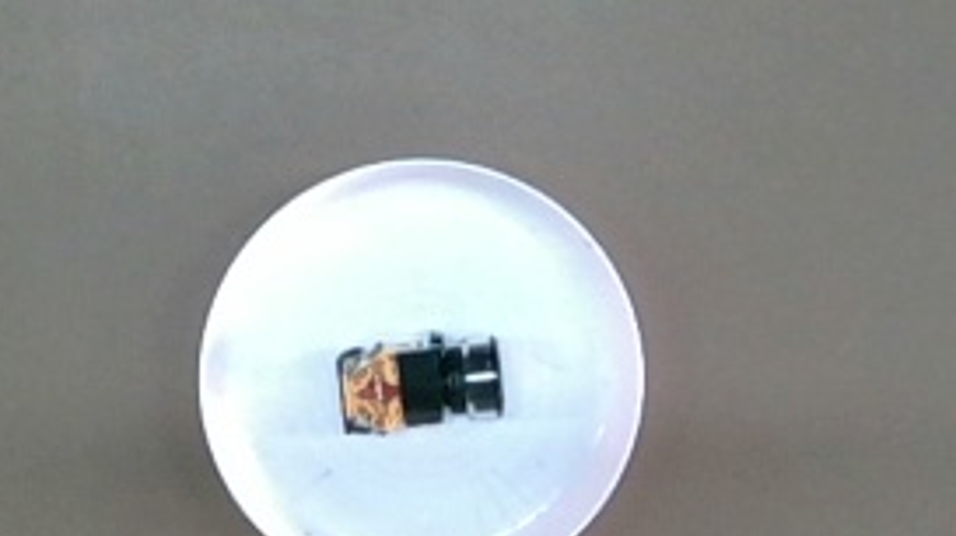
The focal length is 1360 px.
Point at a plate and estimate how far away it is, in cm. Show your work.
Pixel: (400, 250)
Edges: (201, 380), (642, 380)
Apparent size = 642 - 201 = 441 px
True size: about 18.5 cm
Depth = focal length * true size / apparent size = 1360 * 18.5 / 441 = 57.1 cm
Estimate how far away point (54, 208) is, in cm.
57.1
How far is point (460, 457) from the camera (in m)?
0.586
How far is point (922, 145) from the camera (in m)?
0.570
